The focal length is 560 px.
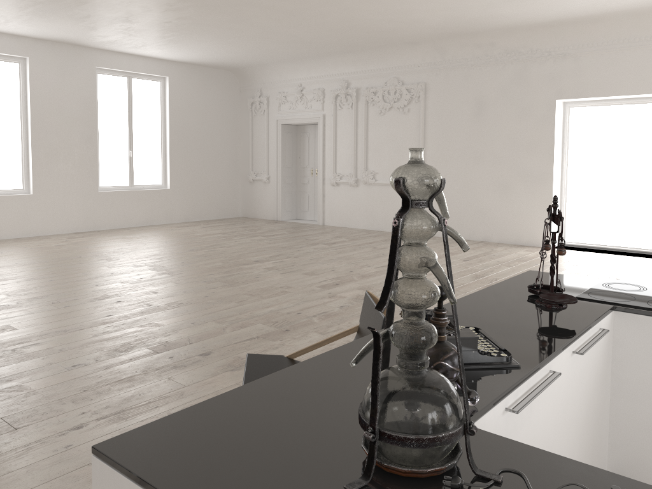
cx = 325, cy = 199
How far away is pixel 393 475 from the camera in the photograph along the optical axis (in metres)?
1.12

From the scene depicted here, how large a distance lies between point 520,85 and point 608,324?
27.8 ft

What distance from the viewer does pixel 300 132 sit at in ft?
47.1

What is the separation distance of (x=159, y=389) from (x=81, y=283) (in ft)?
12.0

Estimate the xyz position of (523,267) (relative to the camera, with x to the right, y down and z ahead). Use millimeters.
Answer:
(2845, 976, 8125)

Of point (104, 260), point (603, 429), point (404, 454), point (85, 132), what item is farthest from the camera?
point (85, 132)

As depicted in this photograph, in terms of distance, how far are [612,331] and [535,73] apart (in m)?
8.37

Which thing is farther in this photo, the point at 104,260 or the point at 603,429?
the point at 104,260

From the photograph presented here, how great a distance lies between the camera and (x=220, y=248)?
31.8 ft

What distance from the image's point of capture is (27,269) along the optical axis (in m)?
7.74

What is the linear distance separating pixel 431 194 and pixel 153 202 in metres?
12.6

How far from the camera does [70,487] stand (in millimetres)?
2597

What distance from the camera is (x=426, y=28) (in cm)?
976

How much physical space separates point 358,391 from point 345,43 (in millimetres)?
10209

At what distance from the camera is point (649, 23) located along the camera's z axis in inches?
342

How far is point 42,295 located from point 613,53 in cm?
903

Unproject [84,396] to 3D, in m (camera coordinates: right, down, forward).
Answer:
(-1.54, 1.26, 3.59)

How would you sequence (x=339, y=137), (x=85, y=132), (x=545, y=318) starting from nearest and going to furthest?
1. (x=545, y=318)
2. (x=85, y=132)
3. (x=339, y=137)

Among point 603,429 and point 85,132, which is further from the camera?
point 85,132

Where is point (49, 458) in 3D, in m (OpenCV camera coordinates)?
(-1.39, 1.31, 2.84)

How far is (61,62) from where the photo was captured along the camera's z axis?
1123 centimetres

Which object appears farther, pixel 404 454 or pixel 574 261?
pixel 574 261

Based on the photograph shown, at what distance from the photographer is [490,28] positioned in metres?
9.73
